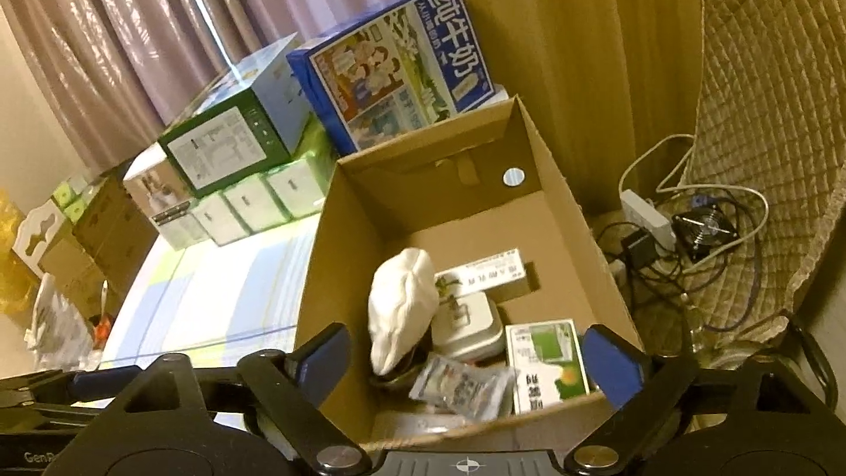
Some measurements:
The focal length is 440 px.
Question: If the robot picked up the white flat case at (x=473, y=326), which horizontal direction would it need to carry it to reach the quilted tan chair cover at (x=789, y=125)?
Answer: right

Question: To reach the quilted tan chair cover at (x=789, y=125), does the white cloth at (x=403, y=303) need to go left or right, judging by the image?
Answer: right

Question: Answer farther or closer: relative to the camera, which way must the crinkly snack packet move to reach the quilted tan chair cover at (x=789, y=125)?
Answer: farther

Question: The location of the white flat case at (x=473, y=326): how do I move the green-and-white carton at (x=547, y=365) there, using the camera's left/right, up/down and forward/back? [centimeters]
Answer: 5.4 centimeters to the left; 2.0 centimeters up; 4.5 centimeters forward

Question: Relative to the crinkly snack packet at (x=462, y=385), how far left/right, up/down and forward/back is the white cloth at (x=403, y=303), using the camera's directions? [centimeters]
Answer: 4.5 centimeters to the left; 6.0 centimeters up; 1.6 centimeters forward

Question: Which vertical direction in the image is the white cloth at (x=403, y=303) from the quilted tan chair cover at (x=789, y=125)? Answer up or down.
Answer: down

